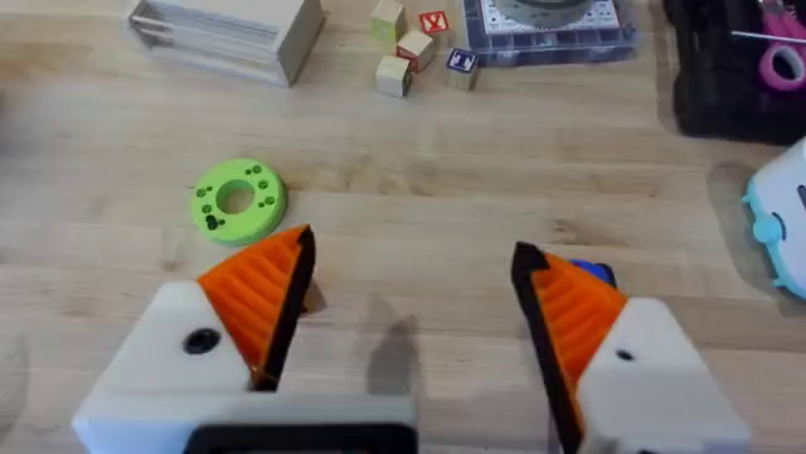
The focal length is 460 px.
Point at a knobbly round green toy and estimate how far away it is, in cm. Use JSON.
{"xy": [236, 228], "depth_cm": 43.4}
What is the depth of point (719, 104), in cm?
43.5
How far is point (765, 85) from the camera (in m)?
0.43
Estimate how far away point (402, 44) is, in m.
0.50
